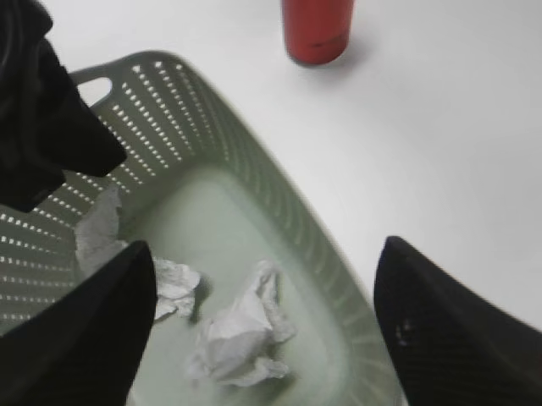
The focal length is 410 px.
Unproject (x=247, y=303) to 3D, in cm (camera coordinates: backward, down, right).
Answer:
(-26.7, 7.4, -1.6)

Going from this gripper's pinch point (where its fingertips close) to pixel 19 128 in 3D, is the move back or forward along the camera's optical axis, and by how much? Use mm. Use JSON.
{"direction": "forward", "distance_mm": 42}

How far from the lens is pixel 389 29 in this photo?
354mm

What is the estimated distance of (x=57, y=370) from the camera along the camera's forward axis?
2.62 inches

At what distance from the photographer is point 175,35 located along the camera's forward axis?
382 mm

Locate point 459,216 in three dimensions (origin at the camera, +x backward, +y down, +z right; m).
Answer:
(-0.286, 0.020, 0.127)

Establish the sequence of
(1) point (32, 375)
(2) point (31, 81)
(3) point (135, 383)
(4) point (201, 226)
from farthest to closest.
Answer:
(4) point (201, 226)
(3) point (135, 383)
(2) point (31, 81)
(1) point (32, 375)

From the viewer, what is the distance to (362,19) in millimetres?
361

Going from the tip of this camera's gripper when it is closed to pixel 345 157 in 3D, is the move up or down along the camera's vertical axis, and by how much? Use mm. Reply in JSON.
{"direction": "up", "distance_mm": 48}

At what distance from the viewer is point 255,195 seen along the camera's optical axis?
315 millimetres

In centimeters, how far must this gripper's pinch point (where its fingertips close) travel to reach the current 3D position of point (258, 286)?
16.2

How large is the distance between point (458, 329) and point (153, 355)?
249 millimetres

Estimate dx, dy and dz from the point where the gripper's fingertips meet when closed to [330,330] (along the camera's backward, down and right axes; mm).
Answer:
(-149, 67, 39)

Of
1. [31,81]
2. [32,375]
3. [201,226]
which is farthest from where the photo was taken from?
[201,226]

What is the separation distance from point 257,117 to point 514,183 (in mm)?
194

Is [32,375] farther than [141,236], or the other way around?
[141,236]

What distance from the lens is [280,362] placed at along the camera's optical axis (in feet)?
0.867

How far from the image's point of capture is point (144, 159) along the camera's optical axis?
1.017 feet

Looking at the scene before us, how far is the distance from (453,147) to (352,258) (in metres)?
0.112

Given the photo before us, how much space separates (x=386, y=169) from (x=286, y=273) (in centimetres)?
10.5

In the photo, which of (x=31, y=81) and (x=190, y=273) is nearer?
(x=31, y=81)

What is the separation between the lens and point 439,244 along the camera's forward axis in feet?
0.918

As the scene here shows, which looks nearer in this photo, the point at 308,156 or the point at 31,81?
the point at 31,81

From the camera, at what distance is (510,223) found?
0.280 meters

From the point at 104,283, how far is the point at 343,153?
0.806ft

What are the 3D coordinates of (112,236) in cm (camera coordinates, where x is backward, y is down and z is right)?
(-30.3, 3.5, -11.6)

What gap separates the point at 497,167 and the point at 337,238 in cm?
12.4
